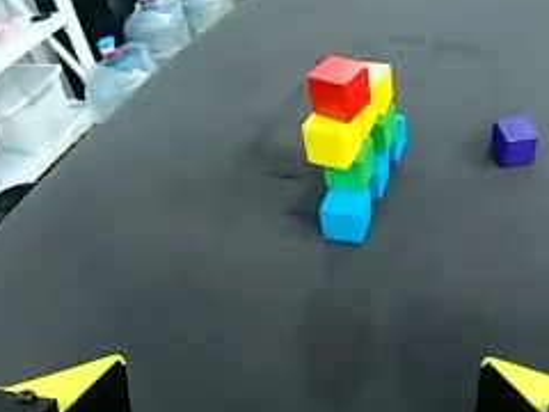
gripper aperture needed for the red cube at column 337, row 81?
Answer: approximately 0.039m
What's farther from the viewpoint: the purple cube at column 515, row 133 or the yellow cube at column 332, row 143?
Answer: the purple cube
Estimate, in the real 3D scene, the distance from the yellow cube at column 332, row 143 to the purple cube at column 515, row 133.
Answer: approximately 0.169m
